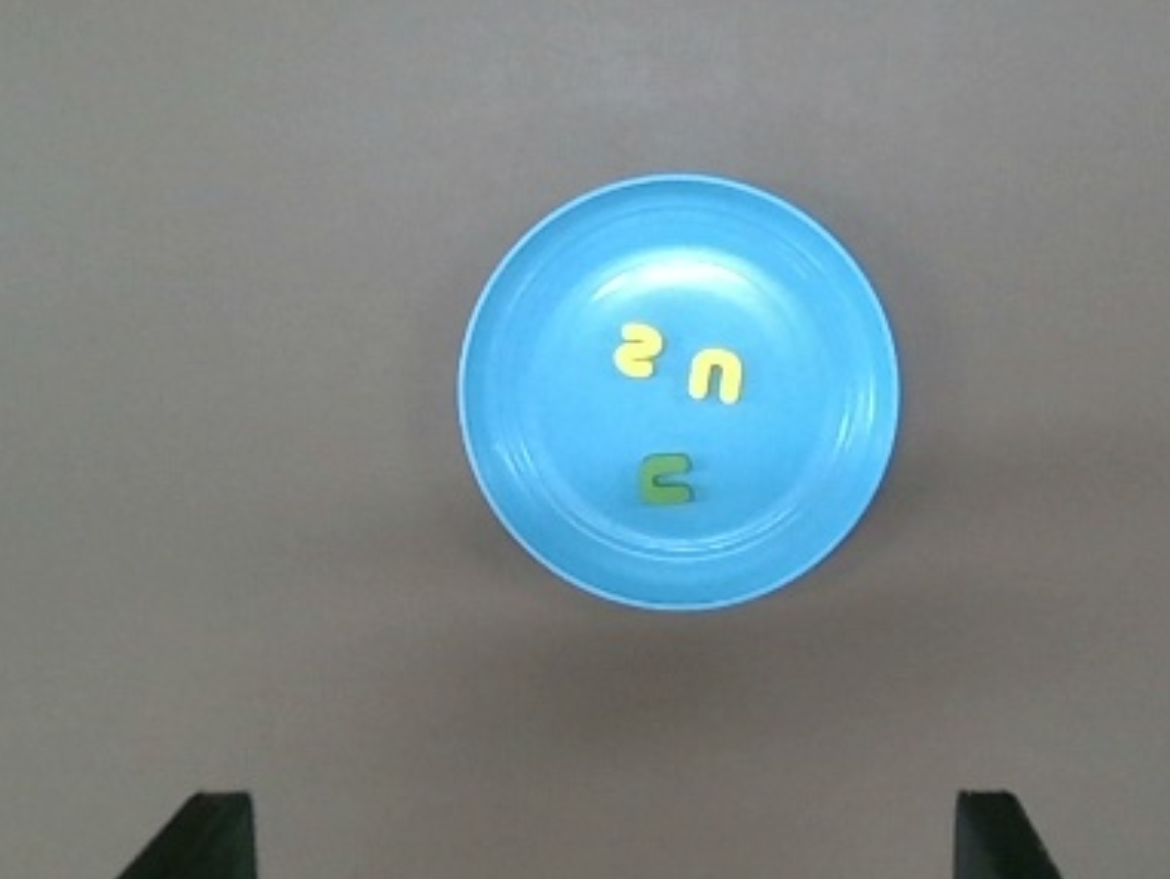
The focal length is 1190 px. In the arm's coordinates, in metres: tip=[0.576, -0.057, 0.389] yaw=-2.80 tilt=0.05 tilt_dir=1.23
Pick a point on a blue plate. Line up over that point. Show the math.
Blue plate: pixel (678, 384)
Where the gripper would land: (689, 395)
Gap right in the image ≈ -0.004 m
Gap up in the image ≈ 0.006 m
Image right, in the arm's axes = (cos(yaw), sin(yaw)) = (cos(-2.80), sin(-2.80)) = (-0.942, -0.335)
Image up, in the arm's axes = (-sin(yaw), cos(yaw)) = (0.335, -0.942)
Move = gap right * image right + gap up * image up = -0.004 * (-0.942, -0.335) + 0.006 * (0.335, -0.942) = (0.006, -0.004) m
Target = tip + move = (0.576, -0.057) + (0.006, -0.004) = (0.582, -0.061) m
Length of the move = sqrt(0.006^2 + (-0.004)^2) = 0.007 m
Lined up already (within 0.02 m)? 0.007 < 0.02, so yes
